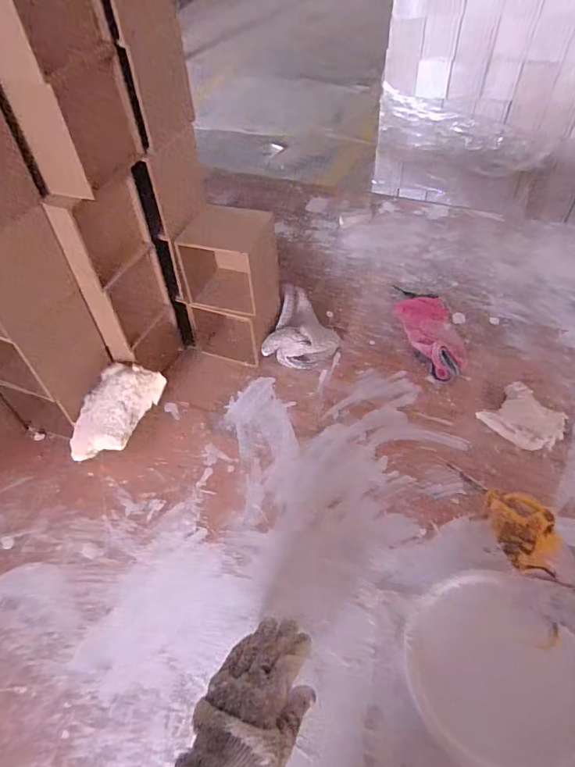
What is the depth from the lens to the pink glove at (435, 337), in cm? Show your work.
Edge pixels: (405, 291), (449, 381)
Physical span across the line of sight ≈ 16.8 cm
Span in pixels = √((449 − 405)² + (381 − 291)²) = 100 px
Focal length ≈ 450 px
Depth = focal length × physical span / span in pixels = 450 × 16.8 / 100 = 75.6 cm
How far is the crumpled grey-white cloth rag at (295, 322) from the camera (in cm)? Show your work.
Edge pixels: (304, 291), (277, 361)
Physical span across the line of sight ≈ 13.0 cm
Span in pixels = √((304 − 277)² + (361 − 291)²) = 75 px
Depth = focal length × physical span / span in pixels = 450 × 13.0 / 75 = 78.0 cm
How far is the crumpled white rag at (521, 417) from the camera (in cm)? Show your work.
Edge pixels: (504, 395), (563, 438)
Physical span across the line of sight ≈ 10.6 cm
Span in pixels = √((563 − 504)² + (438 − 395)²) = 73 px
Depth = focal length × physical span / span in pixels = 450 × 10.6 / 73 = 65.3 cm
